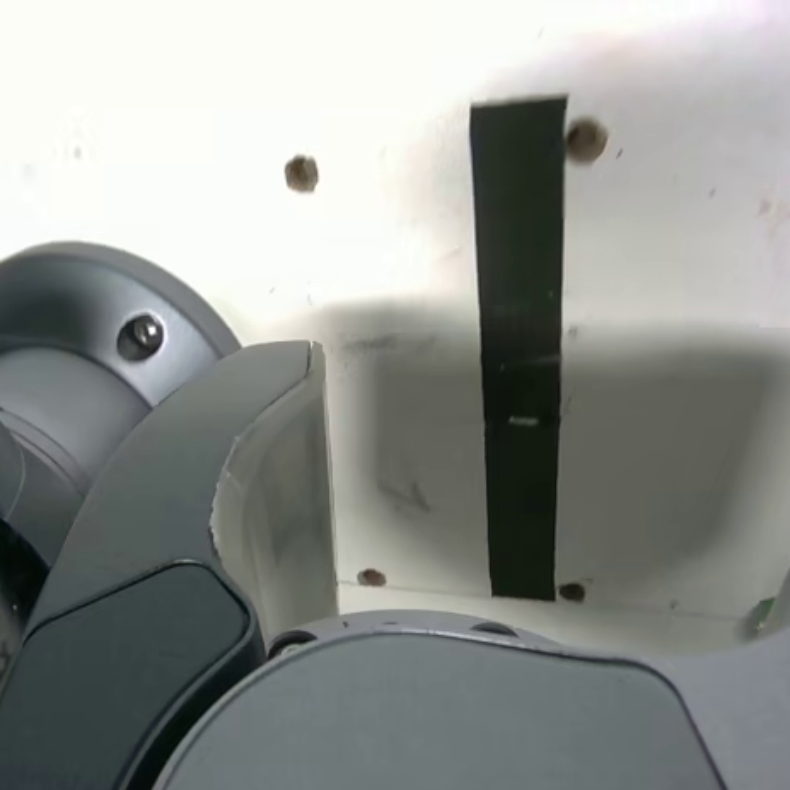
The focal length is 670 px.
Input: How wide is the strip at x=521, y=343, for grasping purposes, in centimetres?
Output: About 1.9 centimetres.
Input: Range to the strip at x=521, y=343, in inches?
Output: About 6.7 inches.
